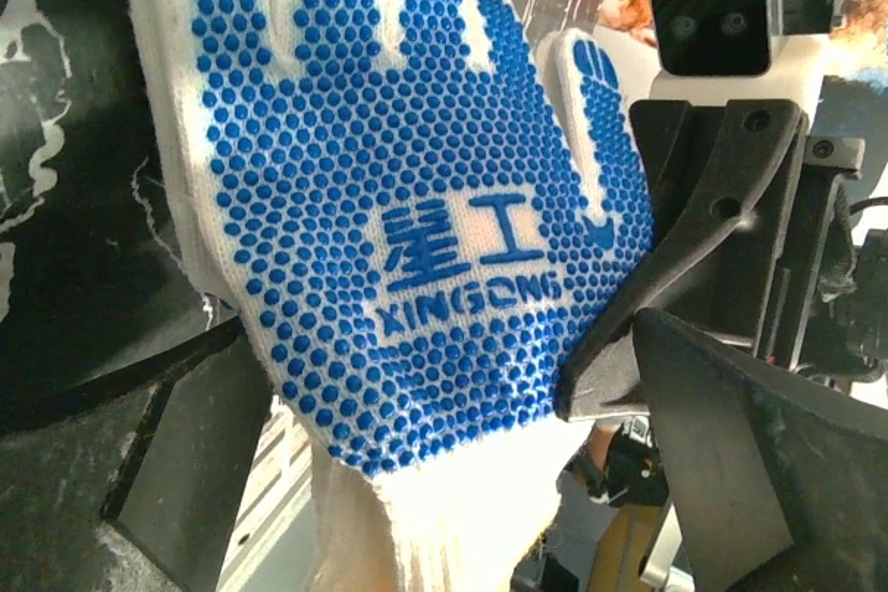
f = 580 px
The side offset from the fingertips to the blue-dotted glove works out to 0.008 metres left.
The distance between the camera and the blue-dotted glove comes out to 0.119 metres.
